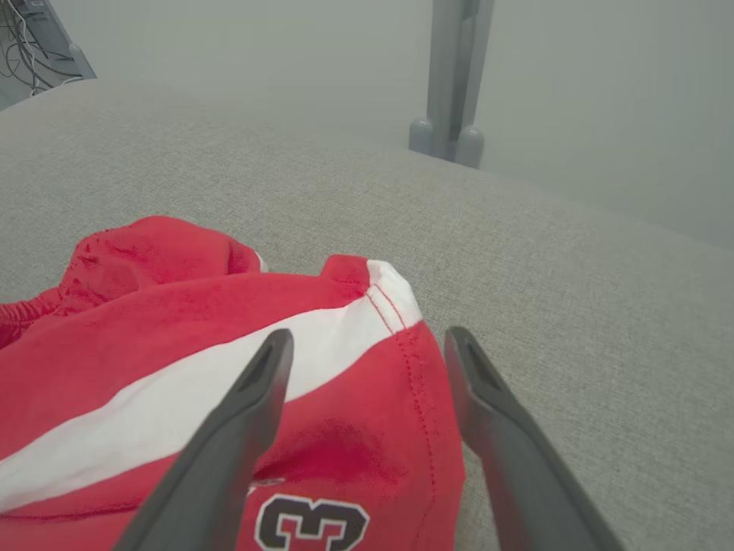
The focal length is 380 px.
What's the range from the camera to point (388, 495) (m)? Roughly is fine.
0.11 m
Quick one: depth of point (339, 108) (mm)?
675 mm
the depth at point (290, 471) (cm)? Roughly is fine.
11 cm
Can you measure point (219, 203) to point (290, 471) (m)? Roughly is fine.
0.24 m
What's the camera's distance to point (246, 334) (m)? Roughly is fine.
0.15 m
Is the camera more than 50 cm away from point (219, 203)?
no
